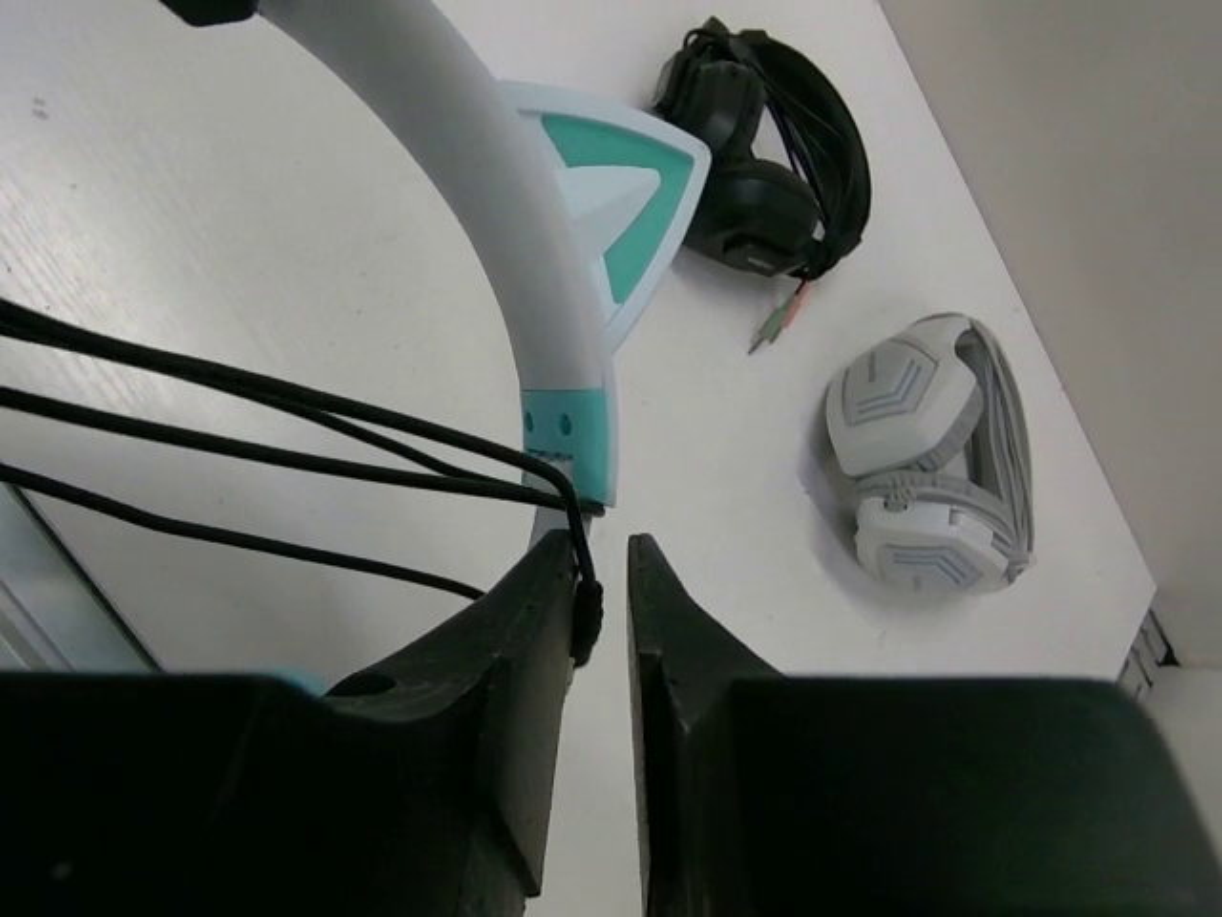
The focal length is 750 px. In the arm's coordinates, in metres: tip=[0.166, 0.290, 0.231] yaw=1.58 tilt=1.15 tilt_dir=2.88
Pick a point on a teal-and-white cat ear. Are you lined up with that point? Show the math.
Teal-and-white cat ear: pixel (631, 170)
Going straight down, the gripper lands at: (362, 582)
Gap right in the picture ≈ -0.004 m
Gap up in the picture ≈ 0.071 m
Picture right, in the arm's axes = (cos(yaw), sin(yaw)) = (cos(1.58), sin(1.58)) = (-0.009, 1.000)
Picture up, in the arm's axes = (-sin(yaw), cos(yaw)) = (-1.000, -0.009)
Move = gap right · picture right + gap up · picture up = -0.004 · (-0.009, 1.000) + 0.071 · (-1.000, -0.009) = (-0.071, -0.005) m
Target = tip + move = (0.166, 0.290) + (-0.071, -0.005) = (0.095, 0.285) m
Length of the move = √((-0.071)² + (-0.005)²) = 0.071 m
Lined up (within 0.02 m)? 0.071 ≥ 0.02, so no
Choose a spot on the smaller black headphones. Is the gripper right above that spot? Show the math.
Smaller black headphones: pixel (770, 220)
Going straight down, the gripper lands at: (362, 582)
Gap right in the picture ≈ 0.196 m
Gap up in the picture ≈ 0.206 m
Picture right, in the arm's axes = (cos(yaw), sin(yaw)) = (cos(1.58), sin(1.58)) = (-0.009, 1.000)
Picture up, in the arm's axes = (-sin(yaw), cos(yaw)) = (-1.000, -0.009)
Move = gap right · picture right + gap up · picture up = 0.196 · (-0.009, 1.000) + 0.206 · (-1.000, -0.009) = (-0.208, 0.194) m
Target = tip + move = (0.166, 0.290) + (-0.208, 0.194) = (-0.042, 0.484) m
Length of the move = √((-0.208)² + 0.194²) = 0.284 m
Lined up (within 0.02 m)? 0.284 ≥ 0.02, so no
